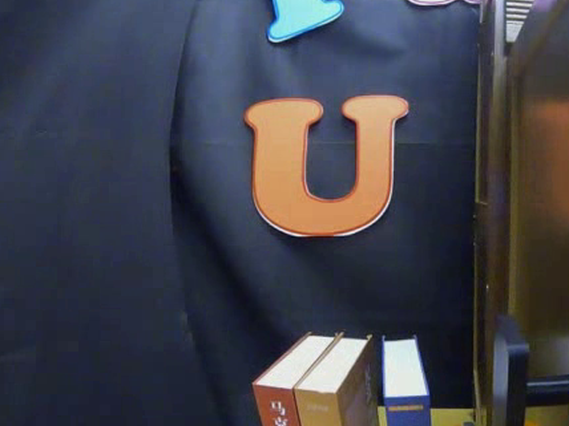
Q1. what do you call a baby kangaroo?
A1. a joey

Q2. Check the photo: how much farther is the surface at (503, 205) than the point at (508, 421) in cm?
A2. around 20.5 centimetres

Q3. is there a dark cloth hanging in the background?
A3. yes, there's a dark cloth hanging behind everything.

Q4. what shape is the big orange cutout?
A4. it's shaped like the letter u.

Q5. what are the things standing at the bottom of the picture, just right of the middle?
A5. a few thick books

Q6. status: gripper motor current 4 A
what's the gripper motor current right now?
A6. the gripper motor current is 4 A.

